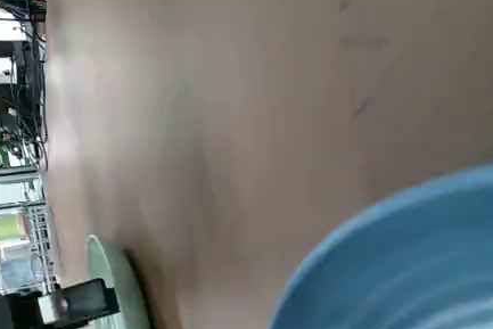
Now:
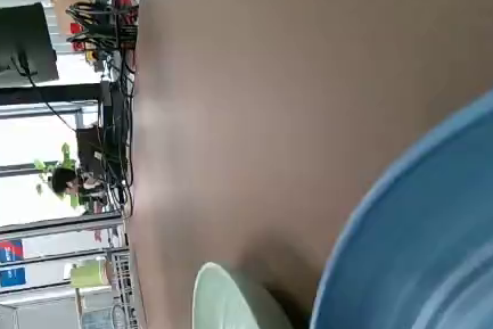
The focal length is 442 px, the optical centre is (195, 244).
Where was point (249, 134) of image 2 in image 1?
[122, 124]
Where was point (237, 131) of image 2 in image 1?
[116, 120]
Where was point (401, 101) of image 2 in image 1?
[172, 127]
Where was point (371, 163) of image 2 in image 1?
[166, 155]
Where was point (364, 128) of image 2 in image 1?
[163, 136]
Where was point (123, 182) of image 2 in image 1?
[38, 138]
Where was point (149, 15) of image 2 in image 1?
[57, 1]
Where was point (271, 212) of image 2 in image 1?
[134, 176]
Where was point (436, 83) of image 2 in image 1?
[180, 123]
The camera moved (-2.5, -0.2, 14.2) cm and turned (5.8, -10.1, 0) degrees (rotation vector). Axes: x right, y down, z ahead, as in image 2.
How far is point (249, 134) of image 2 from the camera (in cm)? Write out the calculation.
Same point in image 1: (122, 124)
Lens distortion: small
Without the rotation = (122, 124) rotated by (-5.8, 10.1, 0) degrees = (201, 172)
Parallax in x = 201 - 249 = -48 px
Pixels from centre = 201 - 195 = 6 px
Depth = (focal length * move right - pixels from centre * move ahead) / parallax = (442 * (-2.5) - 6 * 14.2) / (-48) = (-1105 - 85.2) / (-48) = -1190.2 / (-48) = 24.8 cm
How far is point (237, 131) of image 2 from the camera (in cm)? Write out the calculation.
Same point in image 1: (116, 120)
Lens distortion: small
Without the rotation = (116, 120) rotated by (-5.8, 10.1, 0) degrees = (196, 169)
Parallax in x = 196 - 237 = -41 px
Pixels from centre = 196 - 195 = 1 px
Depth = (focal length * move right - pixels from centre * move ahead) / parallax = (442 * (-2.5) - 1 * 14.2) / (-41) = (-1105 - 14.2) / (-41) = -1119.2 / (-41) = 27.3 cm
